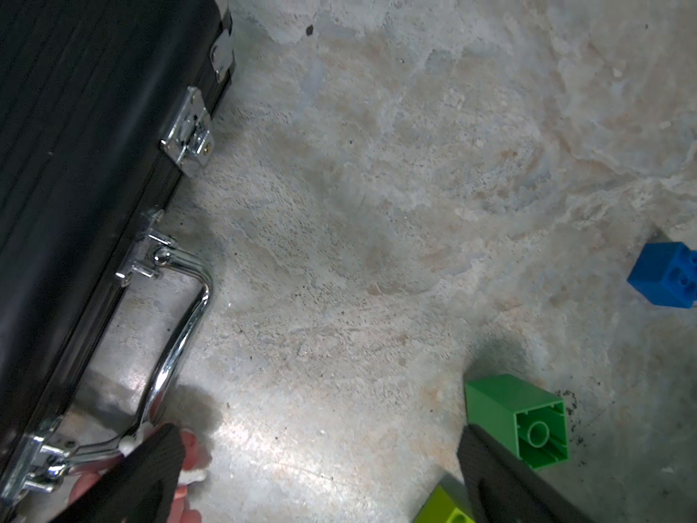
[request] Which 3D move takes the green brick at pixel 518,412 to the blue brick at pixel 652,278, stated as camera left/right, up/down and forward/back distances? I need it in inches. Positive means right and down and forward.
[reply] +5.0, -2.5, +2.0
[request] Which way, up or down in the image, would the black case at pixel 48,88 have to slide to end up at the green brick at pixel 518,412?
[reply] down
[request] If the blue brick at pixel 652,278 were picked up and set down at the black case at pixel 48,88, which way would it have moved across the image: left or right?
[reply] left
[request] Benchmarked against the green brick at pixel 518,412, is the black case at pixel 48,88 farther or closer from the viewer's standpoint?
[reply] closer
